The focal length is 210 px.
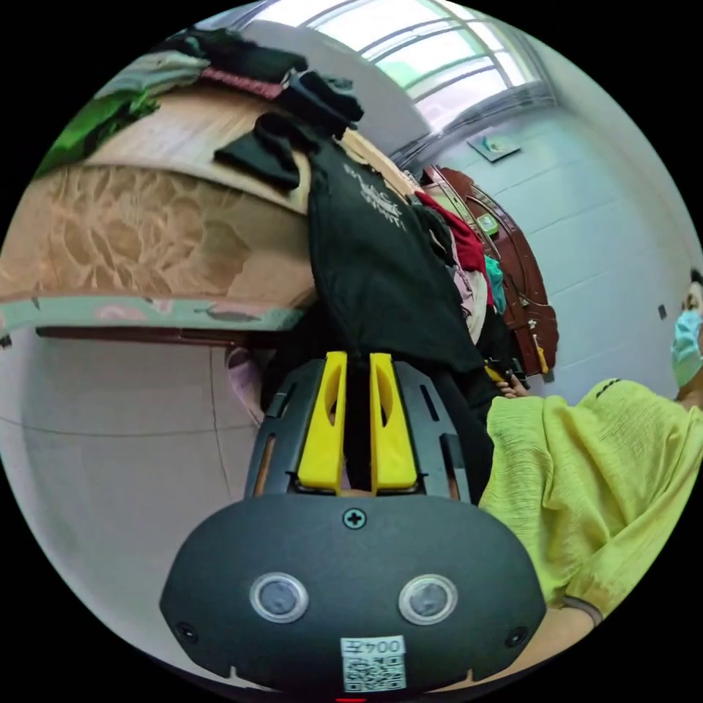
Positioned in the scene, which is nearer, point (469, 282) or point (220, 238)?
point (220, 238)

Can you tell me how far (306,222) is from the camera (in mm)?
301

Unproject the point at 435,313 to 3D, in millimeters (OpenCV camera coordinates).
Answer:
(235, -133, 568)

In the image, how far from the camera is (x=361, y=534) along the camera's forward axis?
0.142 feet

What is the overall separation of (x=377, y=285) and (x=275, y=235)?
0.206 meters

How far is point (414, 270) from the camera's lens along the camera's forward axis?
1.803 ft

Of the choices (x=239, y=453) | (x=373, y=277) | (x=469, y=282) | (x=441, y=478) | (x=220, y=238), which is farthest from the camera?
(x=469, y=282)

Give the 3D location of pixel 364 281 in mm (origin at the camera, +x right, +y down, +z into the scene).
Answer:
(17, -141, 360)

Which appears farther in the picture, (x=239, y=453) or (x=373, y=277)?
(x=239, y=453)

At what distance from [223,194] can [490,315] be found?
163.3 centimetres

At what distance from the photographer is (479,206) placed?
5.722ft

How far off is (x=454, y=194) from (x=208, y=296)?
2750 mm

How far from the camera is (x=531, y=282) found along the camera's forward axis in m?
1.534

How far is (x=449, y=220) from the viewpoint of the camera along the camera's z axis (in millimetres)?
1083

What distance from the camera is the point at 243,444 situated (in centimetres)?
68.2

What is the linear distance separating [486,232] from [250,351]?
96.42 inches

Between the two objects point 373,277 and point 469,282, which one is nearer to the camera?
point 373,277

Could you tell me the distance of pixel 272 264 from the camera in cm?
31.8

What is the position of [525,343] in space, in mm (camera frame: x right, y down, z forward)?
(1525, -144, 1468)

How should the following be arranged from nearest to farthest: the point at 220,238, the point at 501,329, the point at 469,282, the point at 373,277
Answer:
the point at 220,238 < the point at 373,277 < the point at 469,282 < the point at 501,329

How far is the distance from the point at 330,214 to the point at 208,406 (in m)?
0.732

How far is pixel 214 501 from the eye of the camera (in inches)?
20.60

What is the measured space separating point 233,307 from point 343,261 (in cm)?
23.3
